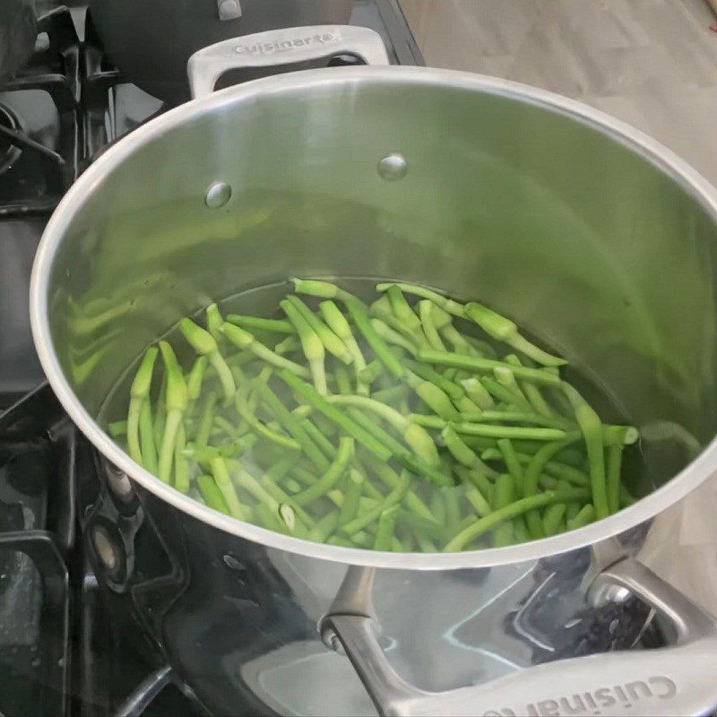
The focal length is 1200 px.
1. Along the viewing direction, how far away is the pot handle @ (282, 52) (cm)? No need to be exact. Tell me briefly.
Relative to the camera, the pot handle @ (282, 52) sits at a depth of 60 centimeters.
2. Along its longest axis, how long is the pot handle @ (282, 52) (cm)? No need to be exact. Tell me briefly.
The span of the pot handle @ (282, 52) along its longest direction is 10 centimeters.
